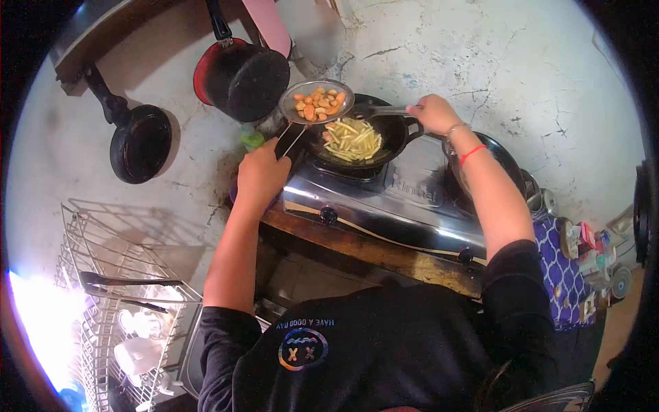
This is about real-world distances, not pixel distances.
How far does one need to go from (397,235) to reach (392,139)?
0.263m

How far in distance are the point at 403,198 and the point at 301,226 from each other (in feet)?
1.036

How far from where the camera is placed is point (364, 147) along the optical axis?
55.2cm

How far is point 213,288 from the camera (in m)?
0.268

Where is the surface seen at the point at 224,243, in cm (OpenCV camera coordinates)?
(-15.4, 4.3, 28.0)

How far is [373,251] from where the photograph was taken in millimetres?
582

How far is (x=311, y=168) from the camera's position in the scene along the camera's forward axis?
57.7cm

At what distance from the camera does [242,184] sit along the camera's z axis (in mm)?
294

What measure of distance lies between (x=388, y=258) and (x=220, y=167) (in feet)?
1.940

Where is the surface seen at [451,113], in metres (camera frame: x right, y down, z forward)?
(0.223, -0.183, 0.305)

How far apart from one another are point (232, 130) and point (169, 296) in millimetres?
510

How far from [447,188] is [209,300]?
63.1 cm

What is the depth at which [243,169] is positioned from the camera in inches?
11.89

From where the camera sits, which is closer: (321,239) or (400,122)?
(400,122)

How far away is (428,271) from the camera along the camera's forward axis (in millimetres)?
570

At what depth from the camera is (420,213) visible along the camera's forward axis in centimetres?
53.2

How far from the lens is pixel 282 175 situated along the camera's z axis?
0.330 m

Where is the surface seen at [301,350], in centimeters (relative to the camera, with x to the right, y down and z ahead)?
(-3.2, 15.8, 20.6)

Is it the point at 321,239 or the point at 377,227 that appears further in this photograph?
the point at 321,239

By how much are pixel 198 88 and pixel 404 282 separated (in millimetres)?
735
